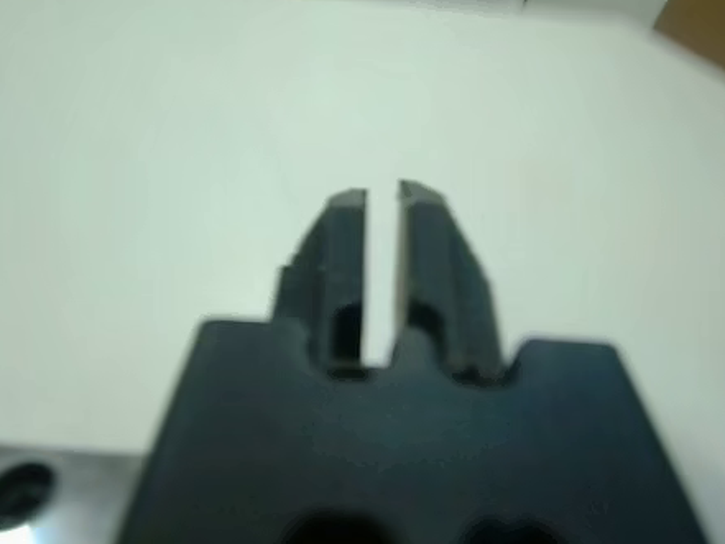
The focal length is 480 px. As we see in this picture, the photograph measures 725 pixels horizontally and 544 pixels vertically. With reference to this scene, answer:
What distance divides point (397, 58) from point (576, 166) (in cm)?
20.7

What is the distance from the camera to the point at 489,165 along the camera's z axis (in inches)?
14.51

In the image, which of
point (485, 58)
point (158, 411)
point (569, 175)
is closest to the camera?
point (158, 411)

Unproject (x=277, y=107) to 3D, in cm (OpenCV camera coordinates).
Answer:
(-6.4, -12.4, 36.0)

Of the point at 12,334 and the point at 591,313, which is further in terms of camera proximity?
the point at 591,313

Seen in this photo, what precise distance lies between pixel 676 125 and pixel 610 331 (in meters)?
0.376

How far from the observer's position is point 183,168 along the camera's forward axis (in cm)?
28.5

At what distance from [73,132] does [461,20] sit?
49.4cm

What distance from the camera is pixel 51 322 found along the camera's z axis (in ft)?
0.647

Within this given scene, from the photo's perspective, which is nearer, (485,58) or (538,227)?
(538,227)

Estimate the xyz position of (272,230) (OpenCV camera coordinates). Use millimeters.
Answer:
(-49, -23, 266)

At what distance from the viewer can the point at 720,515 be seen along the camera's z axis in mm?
194

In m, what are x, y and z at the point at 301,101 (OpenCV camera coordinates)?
(-0.048, -0.134, 0.374)

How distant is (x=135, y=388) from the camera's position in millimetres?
186

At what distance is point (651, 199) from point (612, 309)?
0.524ft

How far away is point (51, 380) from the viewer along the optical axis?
18.0 cm

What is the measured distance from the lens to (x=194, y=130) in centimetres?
31.5

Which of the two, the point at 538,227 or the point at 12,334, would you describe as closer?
the point at 12,334

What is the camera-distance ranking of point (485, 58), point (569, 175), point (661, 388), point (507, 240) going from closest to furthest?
point (661, 388) < point (507, 240) < point (569, 175) < point (485, 58)

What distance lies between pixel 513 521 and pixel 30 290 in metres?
0.222

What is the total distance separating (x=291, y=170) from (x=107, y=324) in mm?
149

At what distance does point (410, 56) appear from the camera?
48.3 cm

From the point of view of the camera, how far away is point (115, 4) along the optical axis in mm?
419
